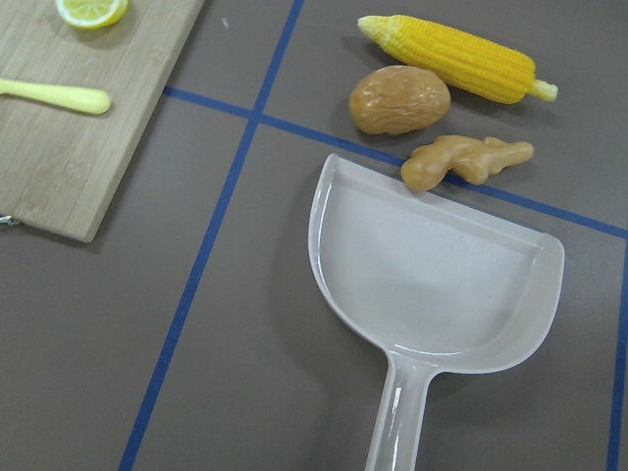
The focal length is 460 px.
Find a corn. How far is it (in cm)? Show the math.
Pixel: (469, 63)
Opposite edges: (358, 20), (555, 94)
Size in the image = sqrt((555 - 358)**2 + (94 - 20)**2) = 210 px
Actual size ~ 21.1 cm
Depth = focal length * actual size / size in the image = 460 * 21.1 / 210 = 46.2 cm
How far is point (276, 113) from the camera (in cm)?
45.2
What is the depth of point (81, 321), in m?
0.381
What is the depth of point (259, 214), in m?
0.422
